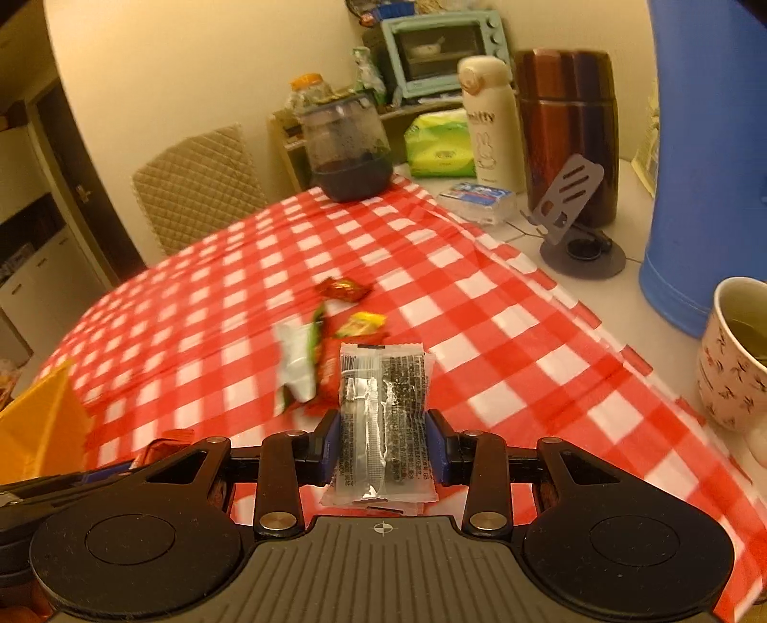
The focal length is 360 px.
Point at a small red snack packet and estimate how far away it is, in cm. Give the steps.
Position in the image: (347, 291)
Endpoints: (316, 285), (367, 293)
Size in pixels = sqrt((367 - 316)^2 + (293 - 285)^2) = 52 px
Real size: about 5.0 cm
Depth = focal length * real size / size in pixels = 360 * 5.0 / 52 = 34.6 cm
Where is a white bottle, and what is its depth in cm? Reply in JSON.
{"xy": [485, 76], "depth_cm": 33.0}
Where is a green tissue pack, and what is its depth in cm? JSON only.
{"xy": [437, 141], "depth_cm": 50.4}
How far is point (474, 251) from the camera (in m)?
0.337
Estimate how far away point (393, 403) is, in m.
0.141
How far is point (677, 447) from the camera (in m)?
0.148
